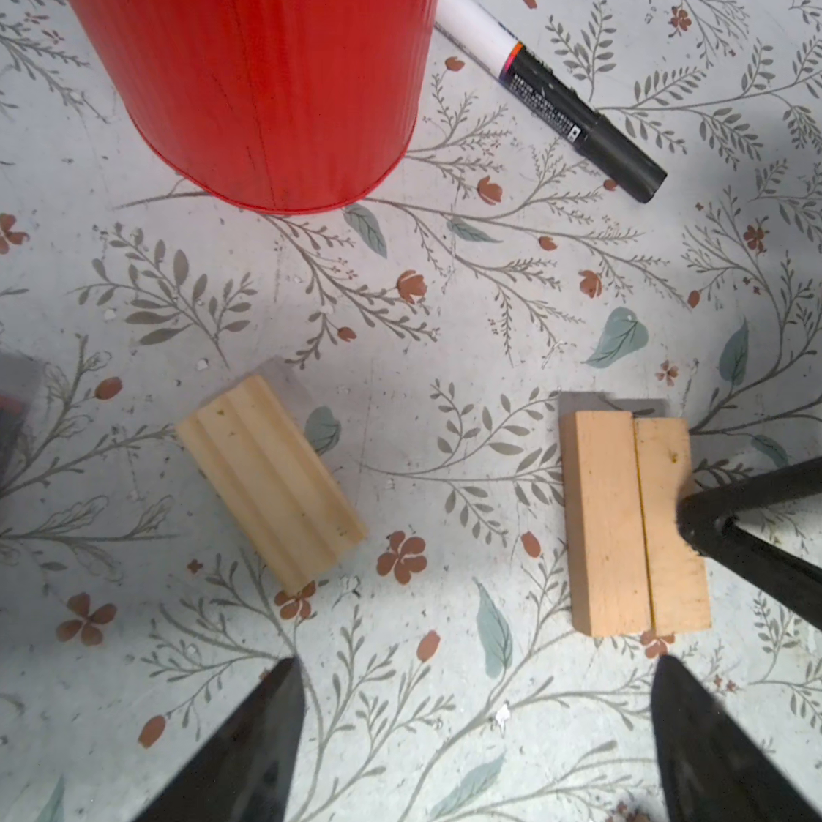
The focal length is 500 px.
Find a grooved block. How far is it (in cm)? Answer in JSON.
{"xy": [678, 582], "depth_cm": 18.3}
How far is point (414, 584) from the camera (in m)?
0.17
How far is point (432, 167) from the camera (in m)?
0.20
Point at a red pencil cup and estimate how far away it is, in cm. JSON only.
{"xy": [263, 64], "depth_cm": 12.0}
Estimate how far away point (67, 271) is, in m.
0.16
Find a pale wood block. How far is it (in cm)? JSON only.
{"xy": [600, 490], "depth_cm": 18.2}
